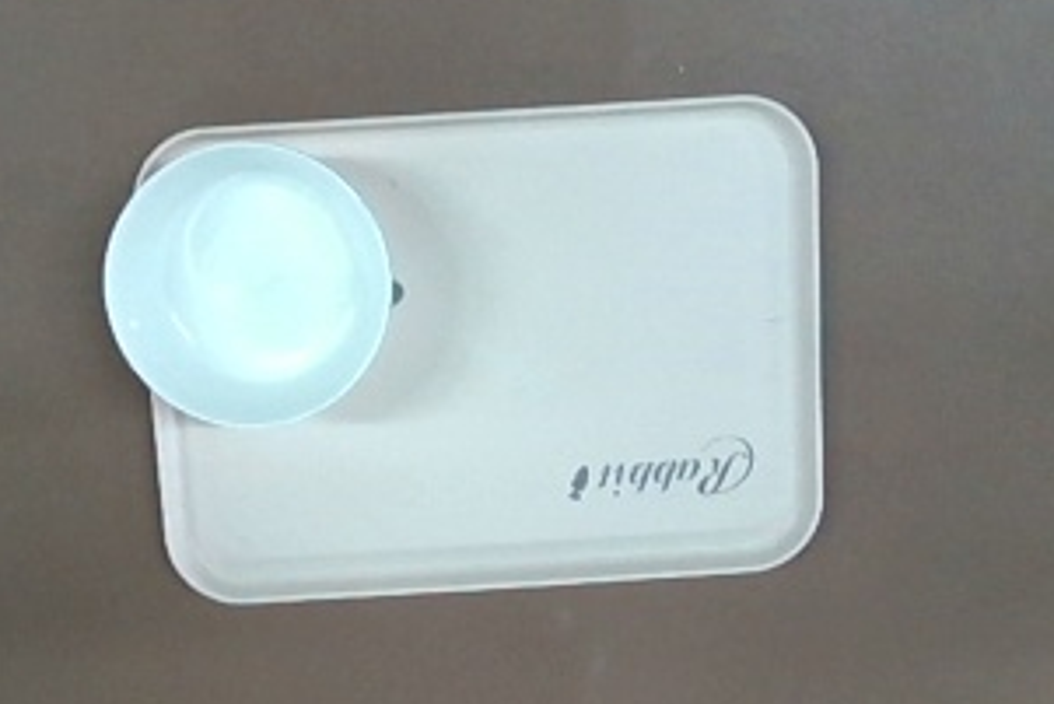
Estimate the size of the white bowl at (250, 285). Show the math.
True size ≈ 11.9 cm
Edges: (106, 285), (390, 285)
Apparent size = 390 - 106 = 284 px
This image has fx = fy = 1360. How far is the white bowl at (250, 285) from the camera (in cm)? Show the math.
Distance from the camera = focal length * true size / apparent size = 1360 * 11.9 / 284 = 57.0 cm
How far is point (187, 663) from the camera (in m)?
0.648
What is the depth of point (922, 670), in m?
0.653
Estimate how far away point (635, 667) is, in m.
0.651
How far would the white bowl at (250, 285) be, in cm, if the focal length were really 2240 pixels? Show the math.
Distance from the camera = focal length * true size / apparent size = 2240 * 11.9 / 284 = 93.9 cm
